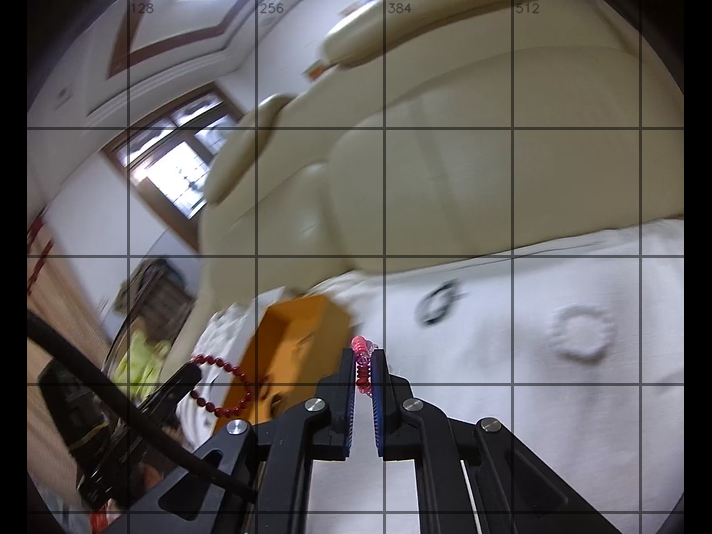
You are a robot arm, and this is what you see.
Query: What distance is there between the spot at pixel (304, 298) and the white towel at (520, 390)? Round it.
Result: about 13 in
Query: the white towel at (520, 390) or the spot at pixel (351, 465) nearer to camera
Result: the white towel at (520, 390)
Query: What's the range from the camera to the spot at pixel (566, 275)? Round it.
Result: about 8 in
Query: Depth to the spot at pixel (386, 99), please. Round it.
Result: about 14 in
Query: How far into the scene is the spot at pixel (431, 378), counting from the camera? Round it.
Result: about 10 in
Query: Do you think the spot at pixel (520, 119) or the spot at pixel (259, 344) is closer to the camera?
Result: the spot at pixel (520, 119)
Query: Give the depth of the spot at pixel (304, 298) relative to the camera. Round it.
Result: about 15 in
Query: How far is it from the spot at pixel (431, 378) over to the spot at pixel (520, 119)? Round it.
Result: about 12 in
